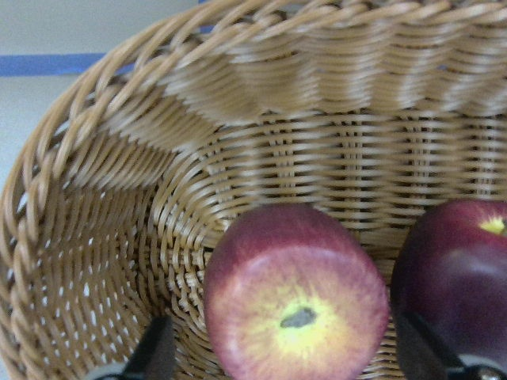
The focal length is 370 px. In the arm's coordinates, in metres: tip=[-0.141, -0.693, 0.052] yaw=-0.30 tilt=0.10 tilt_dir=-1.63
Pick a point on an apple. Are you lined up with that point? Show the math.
Apple: at (296, 304)
Going straight down, the gripper lands at: (282, 322)
Gap right in the picture ≈ 0.002 m
Gap up in the picture ≈ 0.024 m
Picture right, in the arm's axes = (cos(yaw), sin(yaw)) = (cos(-0.30), sin(-0.30)) = (0.955, -0.296)
Picture up, in the arm's axes = (-sin(yaw), cos(yaw)) = (0.296, 0.955)
Move = gap right × picture right + gap up × picture up = 0.002 × (0.955, -0.296) + 0.024 × (0.296, 0.955) = (0.009, 0.022) m
Goal = tip + move = (-0.141, -0.693) + (0.009, 0.022) = (-0.132, -0.671) m
Distance to move = √(0.009² + 0.022²) = 0.024 m
Lined up (within 0.02 m)? 0.024 ≥ 0.02, so no
